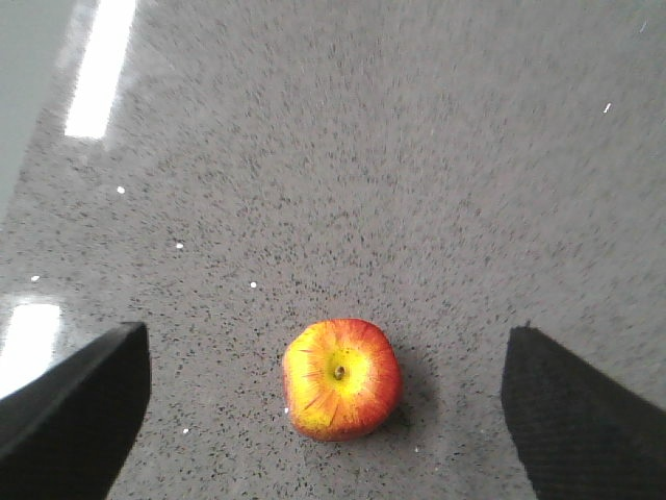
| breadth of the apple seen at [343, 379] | 6.6 centimetres |
